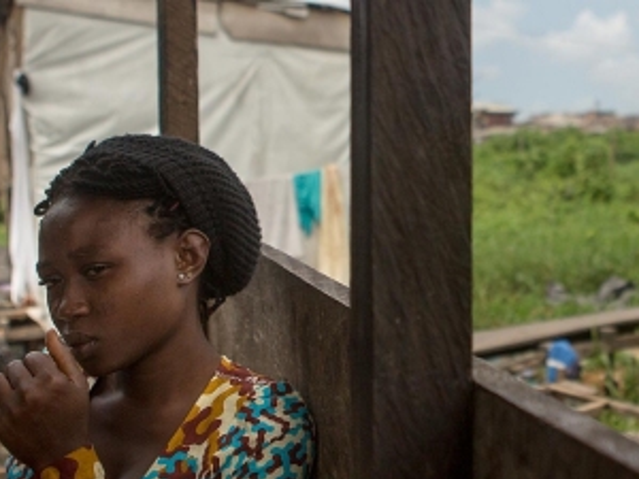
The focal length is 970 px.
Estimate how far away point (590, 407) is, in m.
6.109
